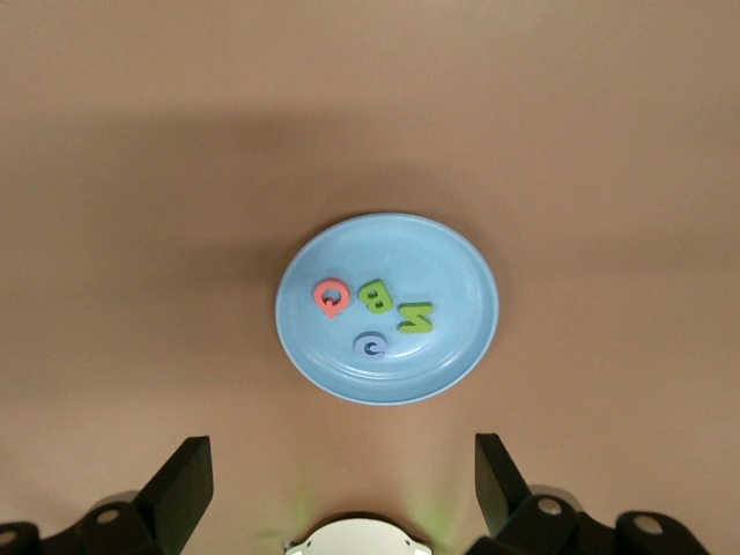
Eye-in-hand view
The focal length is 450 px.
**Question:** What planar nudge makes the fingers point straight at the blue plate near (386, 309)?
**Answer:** 26 millimetres right and 3 millimetres up, roughly.

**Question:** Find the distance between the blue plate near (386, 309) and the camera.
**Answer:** It's roughly 411 millimetres from the lens.

